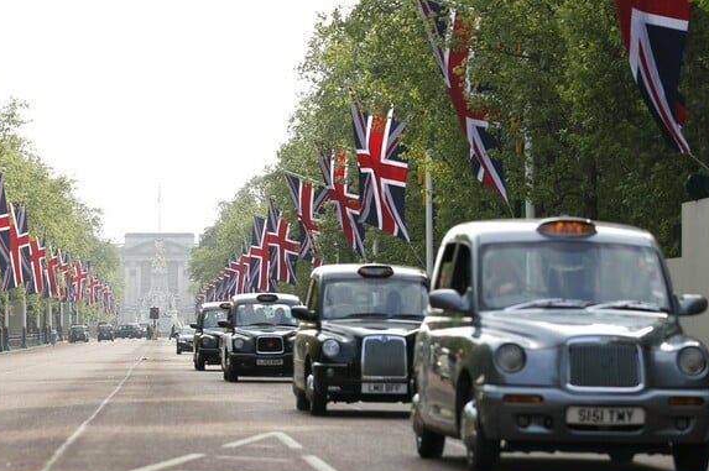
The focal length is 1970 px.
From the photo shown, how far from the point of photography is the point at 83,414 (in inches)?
1017

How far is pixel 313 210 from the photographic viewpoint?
76.0m

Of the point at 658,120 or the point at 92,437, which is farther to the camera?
the point at 658,120

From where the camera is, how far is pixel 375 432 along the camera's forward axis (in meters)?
21.6

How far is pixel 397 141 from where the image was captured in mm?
53031

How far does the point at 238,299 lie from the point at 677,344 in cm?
2886

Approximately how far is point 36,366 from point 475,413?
49512 mm

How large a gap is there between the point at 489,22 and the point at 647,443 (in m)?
28.2

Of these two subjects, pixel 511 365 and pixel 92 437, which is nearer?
pixel 511 365

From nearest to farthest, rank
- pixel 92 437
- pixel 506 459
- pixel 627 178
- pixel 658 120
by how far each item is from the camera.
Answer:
pixel 506 459 < pixel 92 437 < pixel 658 120 < pixel 627 178

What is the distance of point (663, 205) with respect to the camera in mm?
37366

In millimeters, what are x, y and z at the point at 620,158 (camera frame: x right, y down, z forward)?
(4999, -1441, 37056)

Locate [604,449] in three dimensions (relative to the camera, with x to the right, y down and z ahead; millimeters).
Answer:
(1807, 1547, 14254)

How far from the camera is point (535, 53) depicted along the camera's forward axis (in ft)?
138

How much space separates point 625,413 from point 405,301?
12.3 metres

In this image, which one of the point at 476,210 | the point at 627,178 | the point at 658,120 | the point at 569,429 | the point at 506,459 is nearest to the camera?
the point at 569,429

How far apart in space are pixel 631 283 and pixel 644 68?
14030 mm

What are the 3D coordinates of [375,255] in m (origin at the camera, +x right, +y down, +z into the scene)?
(0.76, 0.71, 71.19)

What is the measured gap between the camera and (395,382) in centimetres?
2495

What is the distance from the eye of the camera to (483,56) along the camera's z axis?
1653 inches

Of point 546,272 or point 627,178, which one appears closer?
point 546,272

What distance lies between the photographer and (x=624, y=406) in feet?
46.4

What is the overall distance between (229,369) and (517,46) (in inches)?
360
